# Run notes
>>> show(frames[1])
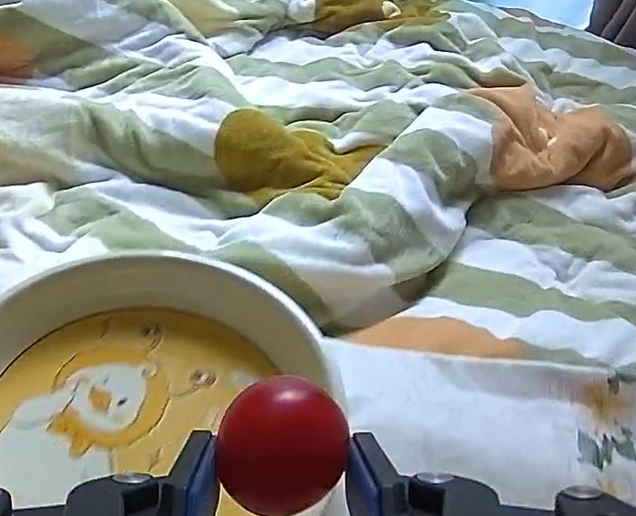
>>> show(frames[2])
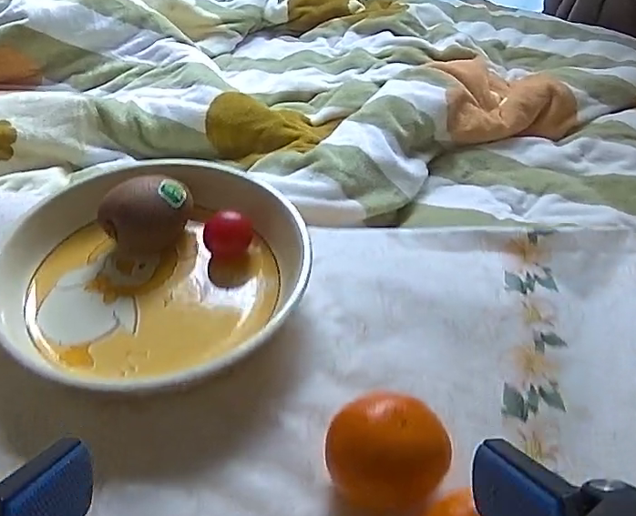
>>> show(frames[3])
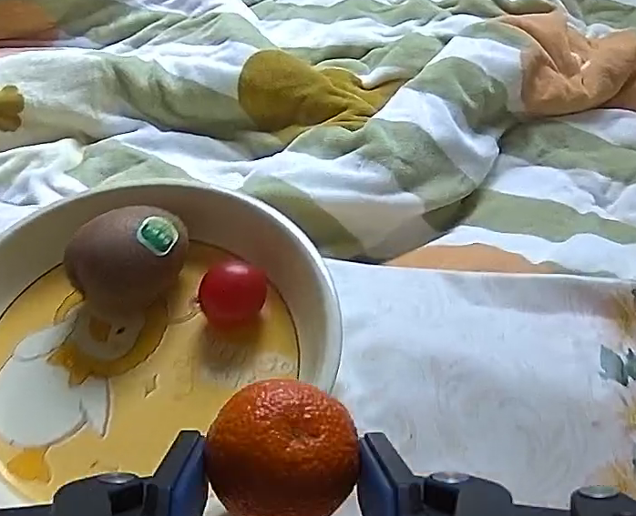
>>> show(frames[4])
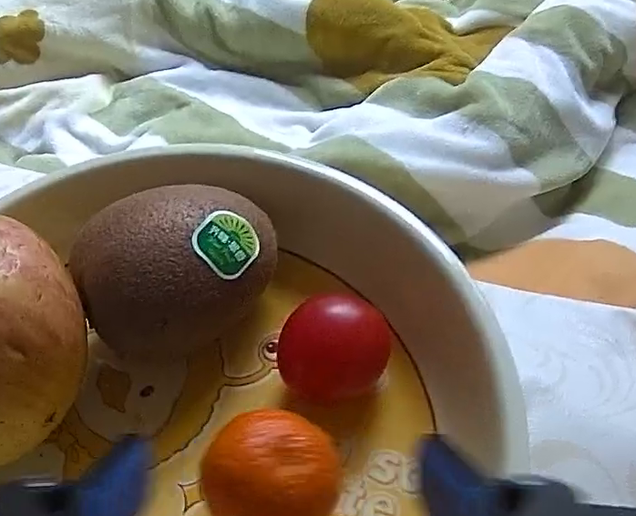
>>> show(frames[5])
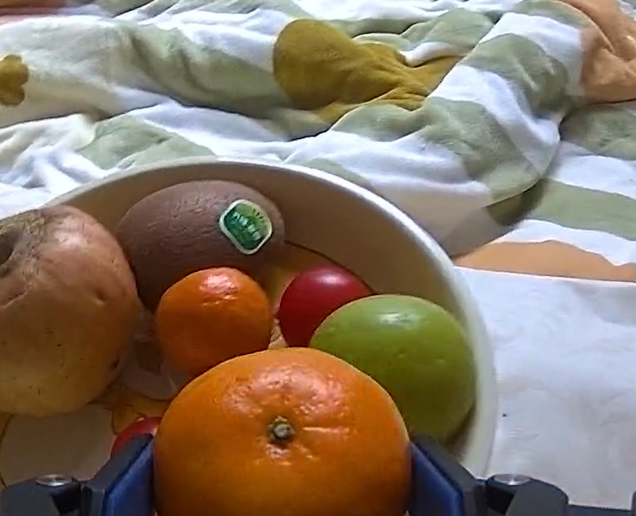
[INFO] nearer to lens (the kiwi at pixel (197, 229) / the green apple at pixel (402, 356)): the green apple
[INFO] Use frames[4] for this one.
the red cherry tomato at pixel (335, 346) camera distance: 18.0 cm
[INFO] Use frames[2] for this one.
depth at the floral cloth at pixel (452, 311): 40.5 cm
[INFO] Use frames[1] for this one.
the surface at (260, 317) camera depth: 33.9 cm
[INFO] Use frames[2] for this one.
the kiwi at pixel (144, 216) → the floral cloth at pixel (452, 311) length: 19.7 cm
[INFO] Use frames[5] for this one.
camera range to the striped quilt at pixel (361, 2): 78.2 cm
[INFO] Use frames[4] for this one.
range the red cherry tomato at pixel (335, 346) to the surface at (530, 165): 31.9 cm
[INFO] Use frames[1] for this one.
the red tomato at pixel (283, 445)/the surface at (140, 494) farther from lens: the red tomato at pixel (283, 445)
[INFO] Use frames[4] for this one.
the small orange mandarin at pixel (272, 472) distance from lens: 15.4 cm
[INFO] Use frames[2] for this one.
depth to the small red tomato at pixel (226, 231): 41.5 cm
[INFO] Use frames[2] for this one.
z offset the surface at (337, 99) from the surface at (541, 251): 48.5 cm
